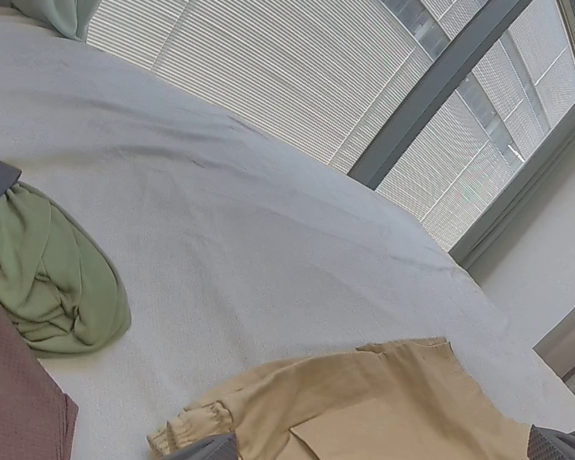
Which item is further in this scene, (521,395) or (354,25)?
(354,25)

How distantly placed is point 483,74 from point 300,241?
1560 millimetres

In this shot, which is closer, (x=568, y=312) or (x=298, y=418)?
(x=298, y=418)

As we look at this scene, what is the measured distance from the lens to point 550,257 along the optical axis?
1522 mm

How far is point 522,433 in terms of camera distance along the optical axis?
0.341 m

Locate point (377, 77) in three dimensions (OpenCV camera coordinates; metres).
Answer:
(0.374, -0.709, 1.343)

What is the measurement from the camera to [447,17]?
1233 mm

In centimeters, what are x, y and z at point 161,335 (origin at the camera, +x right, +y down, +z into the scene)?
(-10.3, 8.0, 24.1)

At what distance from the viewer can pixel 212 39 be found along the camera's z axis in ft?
3.458

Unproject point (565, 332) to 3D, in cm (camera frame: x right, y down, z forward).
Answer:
(198.6, 69.9, 158.3)

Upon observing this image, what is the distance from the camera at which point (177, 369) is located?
0.222m

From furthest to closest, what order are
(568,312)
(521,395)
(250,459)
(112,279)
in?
(568,312) → (521,395) → (112,279) → (250,459)

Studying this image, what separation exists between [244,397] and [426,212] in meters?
1.896

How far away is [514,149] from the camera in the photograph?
5.716 feet

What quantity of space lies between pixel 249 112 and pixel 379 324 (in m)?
1.080

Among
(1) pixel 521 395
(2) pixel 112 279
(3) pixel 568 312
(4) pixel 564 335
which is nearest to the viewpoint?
(2) pixel 112 279

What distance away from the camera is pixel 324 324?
0.359 m

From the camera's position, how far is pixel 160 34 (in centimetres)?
97.9

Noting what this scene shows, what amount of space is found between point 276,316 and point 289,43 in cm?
115.2

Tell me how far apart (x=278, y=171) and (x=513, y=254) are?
179.3 centimetres

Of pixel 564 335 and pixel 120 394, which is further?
pixel 564 335

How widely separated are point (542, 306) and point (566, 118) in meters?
1.289

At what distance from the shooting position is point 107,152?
411 mm
